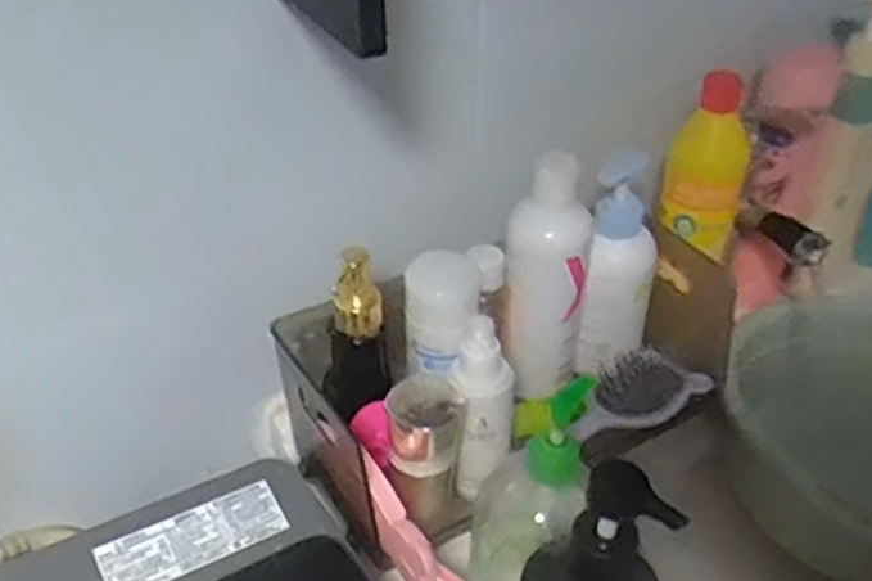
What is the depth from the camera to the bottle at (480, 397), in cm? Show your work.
Opposite edges: (476, 315), (476, 497)
True span parallel to the image plane ~ 12.1 cm
Span in pixels = 497 - 315 = 182 px
Focal length ~ 880 px
Distance = focal length * true span / span in pixels = 880 * 12.1 / 182 = 58.5 cm
